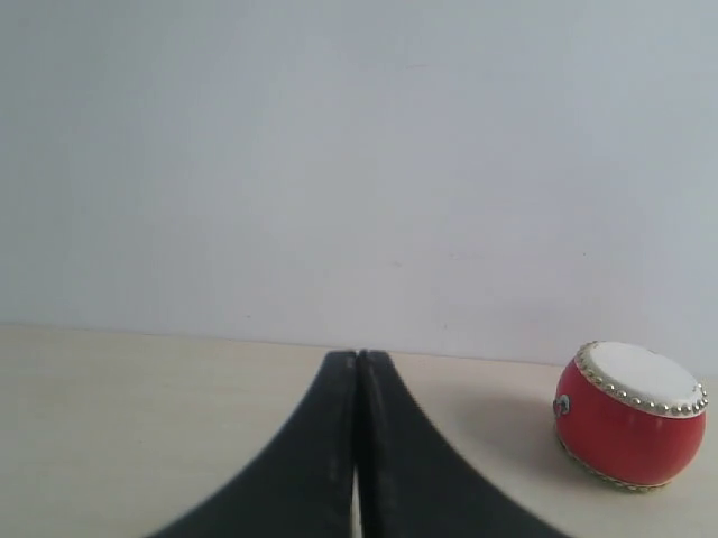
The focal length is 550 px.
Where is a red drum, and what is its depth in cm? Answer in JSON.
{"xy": [629, 408], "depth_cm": 52.0}
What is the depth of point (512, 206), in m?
0.665
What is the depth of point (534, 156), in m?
0.643
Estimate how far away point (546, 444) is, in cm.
60.3
